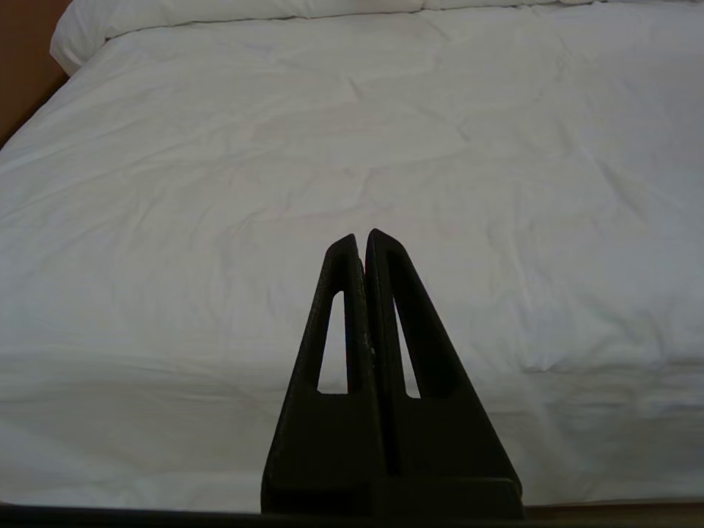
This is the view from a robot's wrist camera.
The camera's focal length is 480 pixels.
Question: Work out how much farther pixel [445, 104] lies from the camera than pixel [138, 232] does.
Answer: 24.6 cm

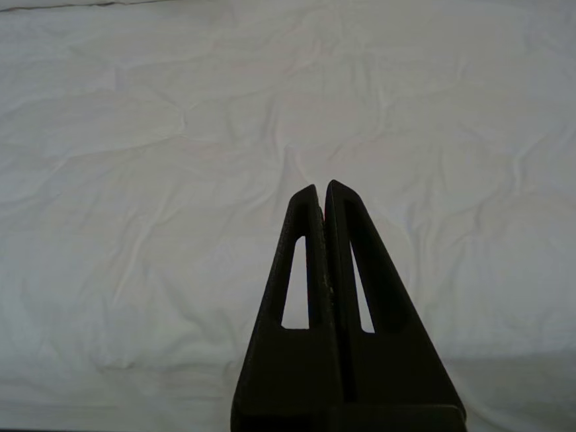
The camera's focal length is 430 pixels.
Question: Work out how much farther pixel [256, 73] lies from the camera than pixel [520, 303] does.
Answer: 34.3 cm

